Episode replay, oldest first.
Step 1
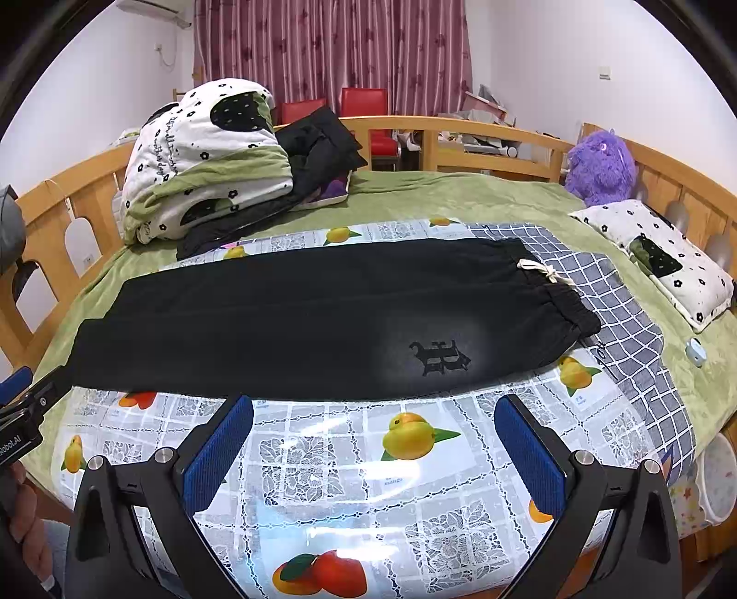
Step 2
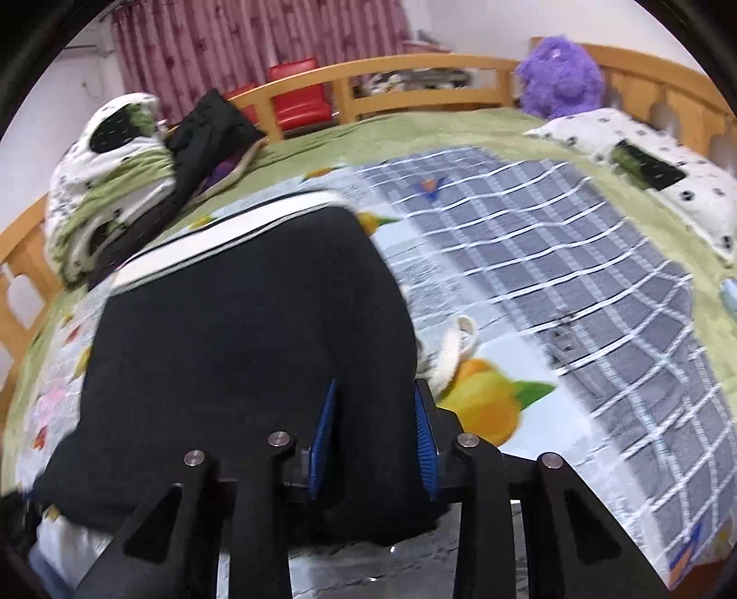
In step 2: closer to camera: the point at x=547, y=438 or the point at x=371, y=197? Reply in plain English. the point at x=547, y=438
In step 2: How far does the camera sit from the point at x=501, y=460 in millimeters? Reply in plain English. 67mm.
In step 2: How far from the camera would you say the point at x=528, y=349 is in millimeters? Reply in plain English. It's 172mm away.
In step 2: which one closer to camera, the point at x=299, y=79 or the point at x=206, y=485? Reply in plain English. The nearer one is the point at x=206, y=485.
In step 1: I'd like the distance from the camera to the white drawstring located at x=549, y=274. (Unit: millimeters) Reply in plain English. Roughly 432mm from the viewpoint.
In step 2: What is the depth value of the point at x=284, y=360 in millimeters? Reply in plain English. Roughly 162mm.
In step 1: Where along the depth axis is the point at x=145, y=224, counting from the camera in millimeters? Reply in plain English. It's about 617mm away.
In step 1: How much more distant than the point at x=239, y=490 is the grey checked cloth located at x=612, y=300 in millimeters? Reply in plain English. That's about 199mm.
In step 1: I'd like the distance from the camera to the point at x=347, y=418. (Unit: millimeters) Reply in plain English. It's 296mm away.
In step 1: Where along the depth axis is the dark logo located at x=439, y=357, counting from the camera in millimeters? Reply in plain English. The camera is 339mm from the dark logo located at x=439, y=357.
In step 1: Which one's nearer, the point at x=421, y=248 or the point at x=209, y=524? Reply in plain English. That's the point at x=209, y=524.
